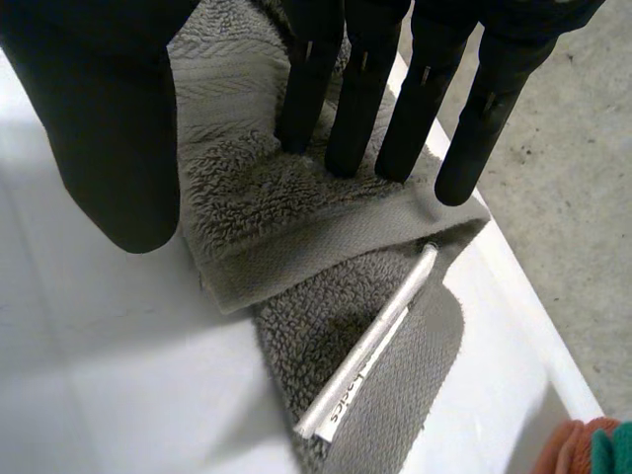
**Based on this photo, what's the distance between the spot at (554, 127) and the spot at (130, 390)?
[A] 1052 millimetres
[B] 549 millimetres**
B

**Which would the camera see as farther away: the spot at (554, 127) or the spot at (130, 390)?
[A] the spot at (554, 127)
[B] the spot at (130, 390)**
A

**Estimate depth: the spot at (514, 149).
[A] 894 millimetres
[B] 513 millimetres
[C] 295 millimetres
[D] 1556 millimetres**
B

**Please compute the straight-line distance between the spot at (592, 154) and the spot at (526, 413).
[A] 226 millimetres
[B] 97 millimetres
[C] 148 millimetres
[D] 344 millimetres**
D

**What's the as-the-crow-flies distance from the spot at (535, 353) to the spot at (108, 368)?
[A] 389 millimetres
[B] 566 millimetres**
A

